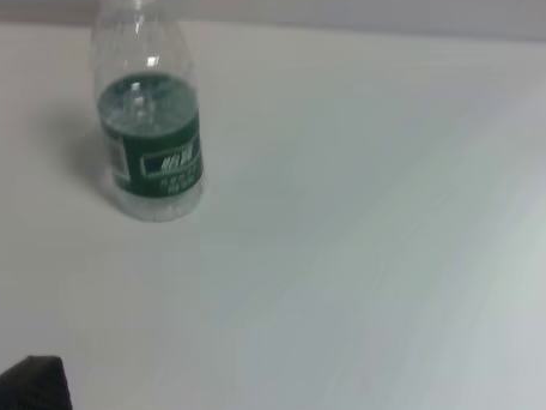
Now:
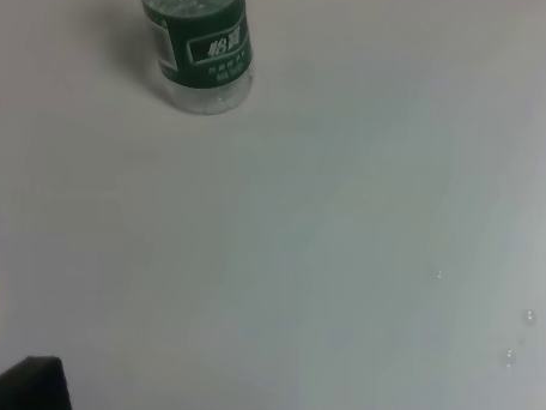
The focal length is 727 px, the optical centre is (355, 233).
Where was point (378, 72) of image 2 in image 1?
[321, 188]
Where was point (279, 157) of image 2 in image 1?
[224, 265]
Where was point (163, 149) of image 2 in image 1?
[110, 254]
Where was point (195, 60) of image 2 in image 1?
[148, 173]
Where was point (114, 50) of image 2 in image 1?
[69, 159]
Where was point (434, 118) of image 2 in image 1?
[371, 232]
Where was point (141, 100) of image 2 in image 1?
[93, 206]
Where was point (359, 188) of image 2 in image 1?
[299, 297]
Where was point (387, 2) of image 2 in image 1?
[331, 124]
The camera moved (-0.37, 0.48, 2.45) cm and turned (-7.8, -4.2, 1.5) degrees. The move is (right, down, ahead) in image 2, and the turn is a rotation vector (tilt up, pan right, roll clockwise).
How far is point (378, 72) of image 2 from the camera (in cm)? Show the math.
Match in image 1: (321, 188)
Lens distortion: small
Corrected for the turn = (321, 188) rotated by (7.8, 4.2, -1.5) degrees = (372, 87)
Shift in y = 87 - 72 = 15 px
Pixels from centre = 87 - 233 = -146 px
Depth = (focal length × move down - pixels from centre × move ahead) / shift = (727 × 0.48 - (-146) × 2.45) / 15 = (348.96 - (-357.7)) / 15 = 706.66 / 15 = 47.1 cm
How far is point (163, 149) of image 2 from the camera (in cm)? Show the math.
Match in image 1: (110, 254)
Lens distortion: small
Corrected for the turn = (110, 254) rotated by (7.8, 4.2, -1.5) degrees = (166, 161)
Shift in y = 161 - 149 = 12 px
Pixels from centre = 161 - 233 = -72 px
Depth = (focal length × move down - pixels from centre × move ahead) / shift = (727 × 0.48 - (-72) × 2.45) / 12 = (348.96 - (-176.4)) / 12 = 525.36 / 12 = 43.8 cm
